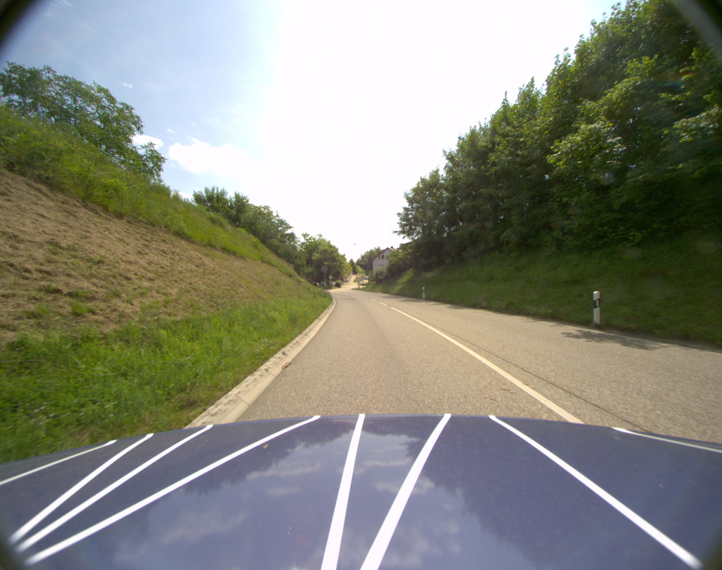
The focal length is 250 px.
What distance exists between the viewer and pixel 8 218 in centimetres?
427

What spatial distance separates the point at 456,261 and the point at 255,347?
22.1 m

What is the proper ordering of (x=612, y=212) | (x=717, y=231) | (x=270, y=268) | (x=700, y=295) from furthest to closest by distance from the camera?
(x=270, y=268) > (x=612, y=212) > (x=717, y=231) > (x=700, y=295)

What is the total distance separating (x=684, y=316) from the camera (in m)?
6.44

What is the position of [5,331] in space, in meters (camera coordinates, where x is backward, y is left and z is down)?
(-2.91, 4.09, 0.50)

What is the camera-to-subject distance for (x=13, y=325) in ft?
9.90

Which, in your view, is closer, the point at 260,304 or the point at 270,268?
the point at 260,304

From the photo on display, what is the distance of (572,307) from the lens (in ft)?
30.7

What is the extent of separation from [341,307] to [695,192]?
1548 centimetres

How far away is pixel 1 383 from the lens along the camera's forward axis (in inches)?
94.6

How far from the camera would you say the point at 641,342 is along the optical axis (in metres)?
6.77

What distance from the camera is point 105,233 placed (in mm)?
6226

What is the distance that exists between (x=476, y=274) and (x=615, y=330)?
10.7 m

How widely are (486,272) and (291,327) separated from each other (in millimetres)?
13840

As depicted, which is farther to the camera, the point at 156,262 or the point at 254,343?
the point at 156,262

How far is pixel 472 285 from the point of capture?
17.4 meters

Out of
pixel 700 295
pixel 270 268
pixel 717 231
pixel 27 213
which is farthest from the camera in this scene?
pixel 270 268

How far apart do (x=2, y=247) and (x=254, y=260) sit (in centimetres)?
1380

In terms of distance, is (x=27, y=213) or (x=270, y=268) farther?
(x=270, y=268)

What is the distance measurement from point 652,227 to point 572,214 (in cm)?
409

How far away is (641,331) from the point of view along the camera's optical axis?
6.86 meters

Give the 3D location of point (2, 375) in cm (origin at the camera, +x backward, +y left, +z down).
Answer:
(-251, 356, 86)

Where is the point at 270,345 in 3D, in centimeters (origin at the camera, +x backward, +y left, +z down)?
(-586, 214, 134)
